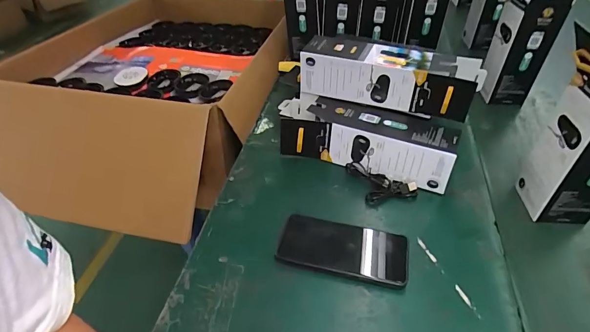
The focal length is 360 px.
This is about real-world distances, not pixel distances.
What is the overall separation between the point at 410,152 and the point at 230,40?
3.060ft

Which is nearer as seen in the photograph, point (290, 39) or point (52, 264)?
point (52, 264)

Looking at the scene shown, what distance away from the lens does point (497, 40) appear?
0.734 meters

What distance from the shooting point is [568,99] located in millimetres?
467

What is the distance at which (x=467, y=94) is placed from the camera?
537mm

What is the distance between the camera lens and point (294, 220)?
1.668 feet

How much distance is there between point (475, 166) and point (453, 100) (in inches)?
4.24

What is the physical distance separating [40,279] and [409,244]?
1.331 feet

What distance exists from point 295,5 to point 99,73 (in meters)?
0.608

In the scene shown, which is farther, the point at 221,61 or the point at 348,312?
the point at 221,61

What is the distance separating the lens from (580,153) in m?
0.445

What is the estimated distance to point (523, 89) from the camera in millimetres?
731

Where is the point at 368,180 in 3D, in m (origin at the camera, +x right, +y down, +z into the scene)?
(0.114, 0.023, 0.561)

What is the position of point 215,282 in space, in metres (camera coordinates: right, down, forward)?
(-0.098, 0.144, 0.448)

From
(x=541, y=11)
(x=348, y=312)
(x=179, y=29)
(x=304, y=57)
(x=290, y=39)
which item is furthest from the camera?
(x=179, y=29)

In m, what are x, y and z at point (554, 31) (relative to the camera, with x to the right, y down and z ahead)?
(0.477, -0.248, 0.668)

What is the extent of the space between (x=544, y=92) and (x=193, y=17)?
1.193 metres

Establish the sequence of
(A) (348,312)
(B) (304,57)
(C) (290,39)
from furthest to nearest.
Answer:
(C) (290,39)
(B) (304,57)
(A) (348,312)

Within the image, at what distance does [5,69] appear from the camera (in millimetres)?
1369

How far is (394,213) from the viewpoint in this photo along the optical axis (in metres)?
0.522

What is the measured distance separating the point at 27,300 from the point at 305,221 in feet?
1.030

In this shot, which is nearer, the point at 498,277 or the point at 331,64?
the point at 498,277

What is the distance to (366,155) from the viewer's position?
22.28 inches
